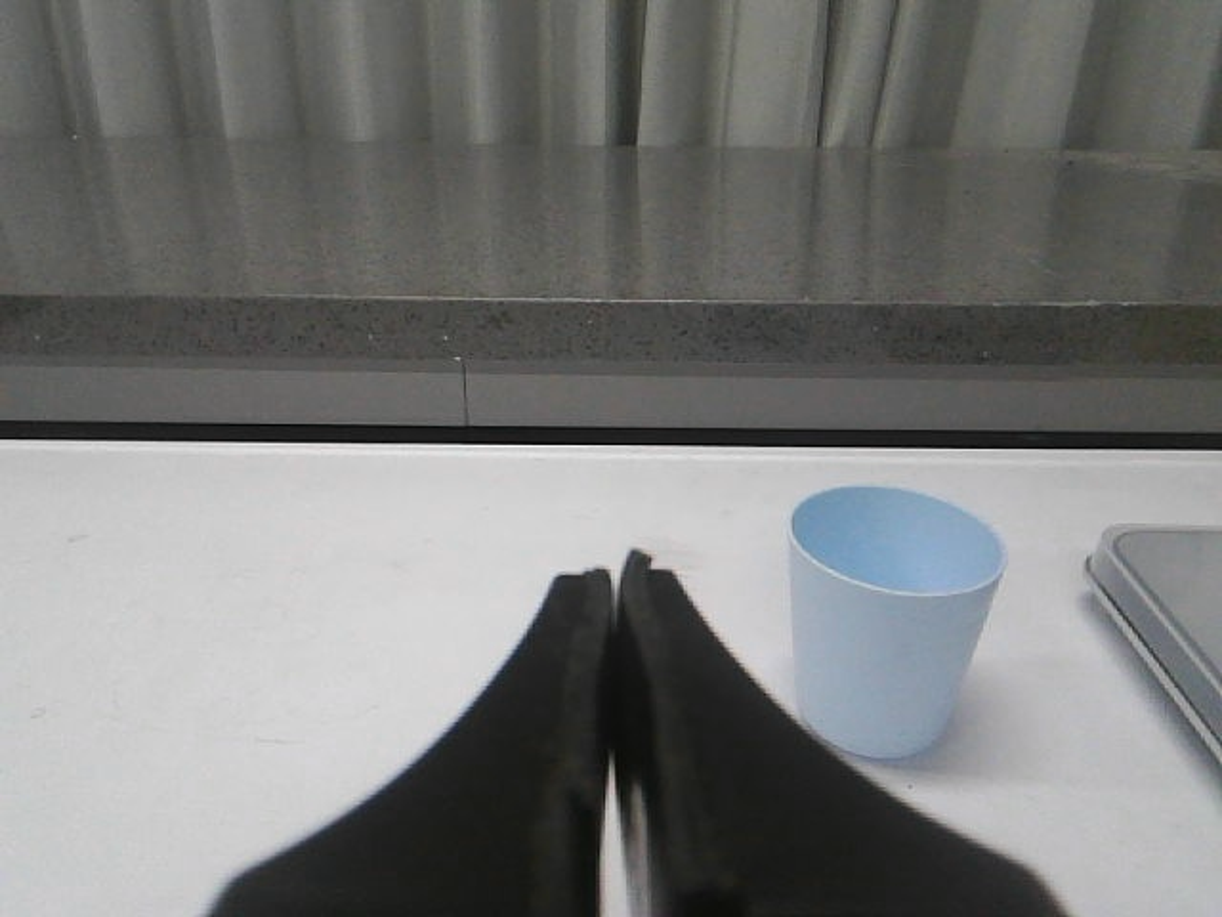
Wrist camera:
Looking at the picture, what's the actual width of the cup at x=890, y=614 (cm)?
6.8 cm
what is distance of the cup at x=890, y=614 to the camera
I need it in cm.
31.7 cm
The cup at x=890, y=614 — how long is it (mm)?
103 mm
